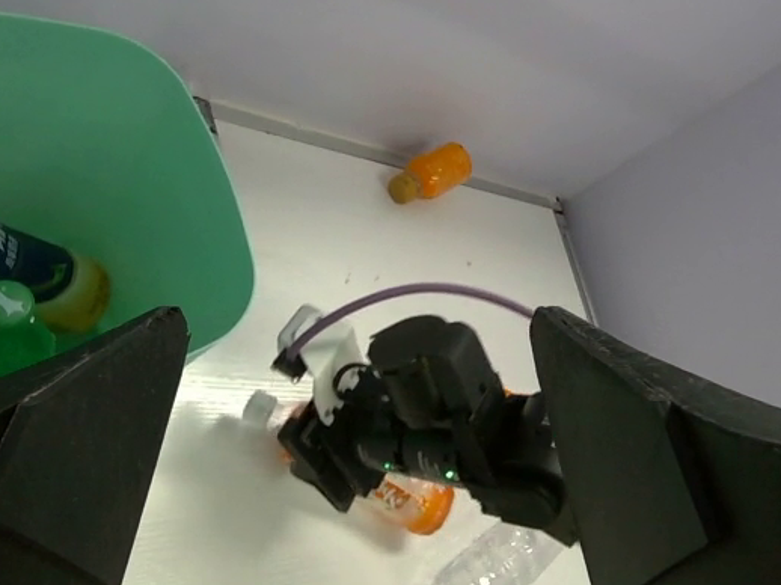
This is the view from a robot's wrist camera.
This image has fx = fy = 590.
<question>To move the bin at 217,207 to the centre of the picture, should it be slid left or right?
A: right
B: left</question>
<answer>A</answer>
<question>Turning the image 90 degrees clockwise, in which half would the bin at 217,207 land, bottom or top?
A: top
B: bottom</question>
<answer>A</answer>
